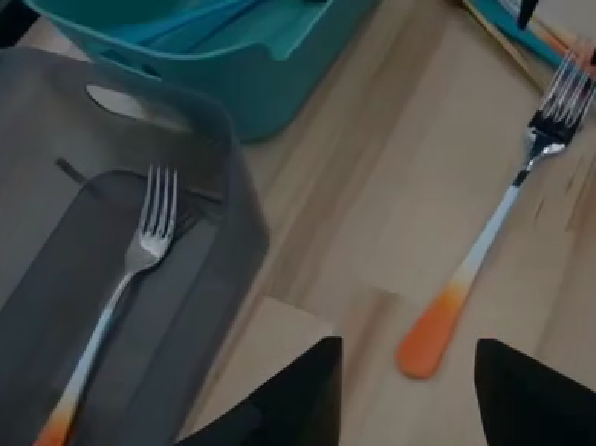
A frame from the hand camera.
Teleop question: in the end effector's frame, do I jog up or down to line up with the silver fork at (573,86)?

The gripper should go up.

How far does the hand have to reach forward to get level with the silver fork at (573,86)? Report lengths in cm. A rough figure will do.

About 21 cm.

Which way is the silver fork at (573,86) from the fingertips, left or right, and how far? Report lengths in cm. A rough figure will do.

Probably 11 cm right.

